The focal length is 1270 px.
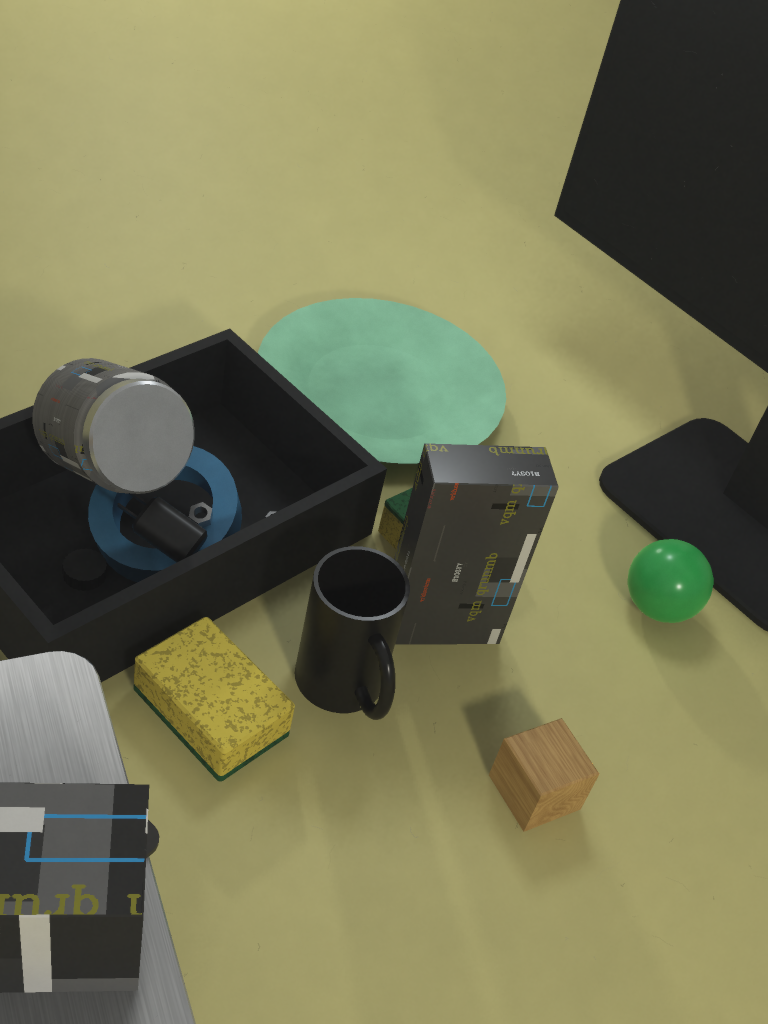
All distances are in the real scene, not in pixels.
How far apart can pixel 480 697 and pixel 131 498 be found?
0.310 m

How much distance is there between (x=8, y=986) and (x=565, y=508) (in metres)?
0.649

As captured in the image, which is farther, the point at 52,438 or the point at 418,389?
the point at 418,389

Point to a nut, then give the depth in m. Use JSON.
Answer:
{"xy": [198, 509], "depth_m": 0.946}

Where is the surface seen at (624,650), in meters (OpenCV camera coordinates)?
(0.189, 0.109, 0.997)

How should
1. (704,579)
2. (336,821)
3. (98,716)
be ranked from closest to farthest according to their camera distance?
(98,716) → (336,821) → (704,579)

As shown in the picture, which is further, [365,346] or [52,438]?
[365,346]

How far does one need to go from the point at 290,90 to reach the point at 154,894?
1.133m

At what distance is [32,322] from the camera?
1.150 metres

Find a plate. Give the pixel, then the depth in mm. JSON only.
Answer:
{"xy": [389, 374], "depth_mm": 1179}

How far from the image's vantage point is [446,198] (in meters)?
1.418

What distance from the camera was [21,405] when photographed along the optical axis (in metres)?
1.073

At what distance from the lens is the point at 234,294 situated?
1.230m

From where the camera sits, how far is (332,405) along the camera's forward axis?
1.135 meters

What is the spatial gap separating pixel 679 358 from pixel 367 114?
51.1 centimetres

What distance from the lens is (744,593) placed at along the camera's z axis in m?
1.049

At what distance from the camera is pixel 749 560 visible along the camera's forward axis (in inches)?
42.44

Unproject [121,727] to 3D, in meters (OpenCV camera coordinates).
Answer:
(-0.180, 0.148, 0.870)

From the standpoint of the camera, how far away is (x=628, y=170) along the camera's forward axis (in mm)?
1065
